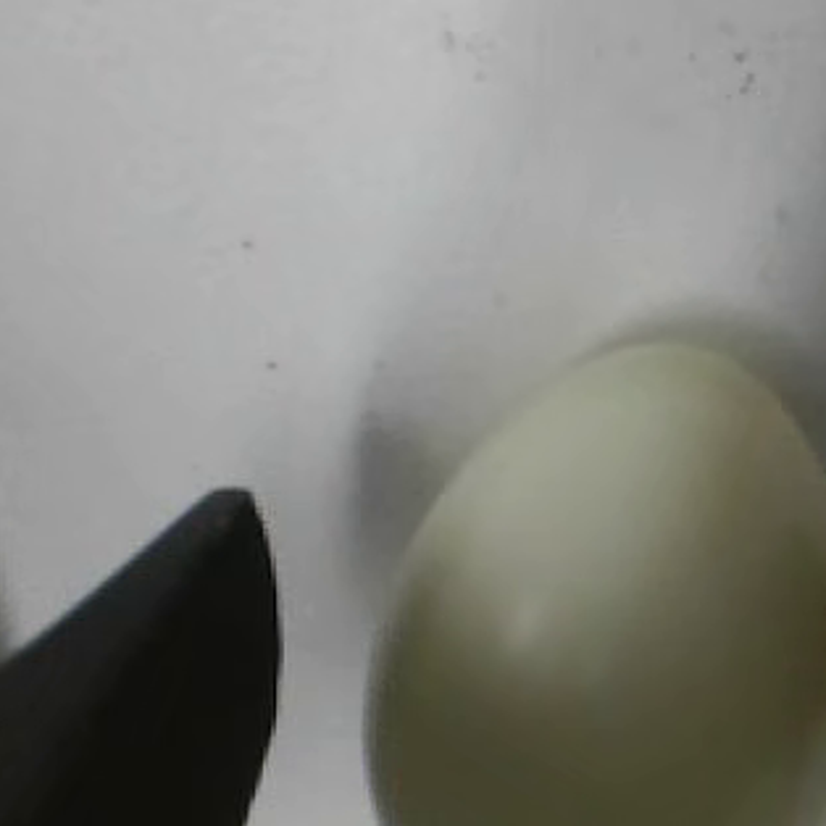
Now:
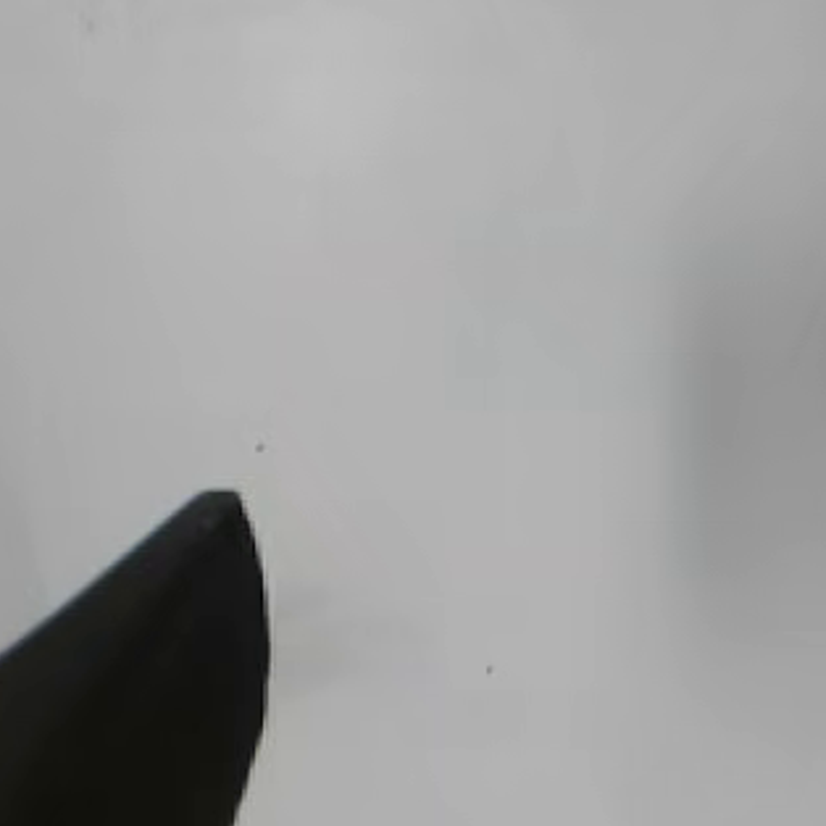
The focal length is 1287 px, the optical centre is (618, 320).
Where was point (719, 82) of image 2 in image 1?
out of view
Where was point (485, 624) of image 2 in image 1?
out of view
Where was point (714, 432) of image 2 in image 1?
out of view
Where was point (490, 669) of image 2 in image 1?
out of view
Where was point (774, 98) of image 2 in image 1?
out of view
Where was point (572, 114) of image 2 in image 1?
out of view
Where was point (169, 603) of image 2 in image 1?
on the gripper
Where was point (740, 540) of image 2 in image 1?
out of view
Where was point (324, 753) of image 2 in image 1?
out of view
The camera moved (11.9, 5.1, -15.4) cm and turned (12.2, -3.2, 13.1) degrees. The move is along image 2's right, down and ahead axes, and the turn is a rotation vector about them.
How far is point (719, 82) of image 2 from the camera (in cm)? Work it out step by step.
In image 1: out of view, so can't triangulate
Depth by eye ≈ 26.3 cm
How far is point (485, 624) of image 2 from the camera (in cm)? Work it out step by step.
In image 1: out of view, so can't triangulate
Depth by eye ≈ 28.8 cm
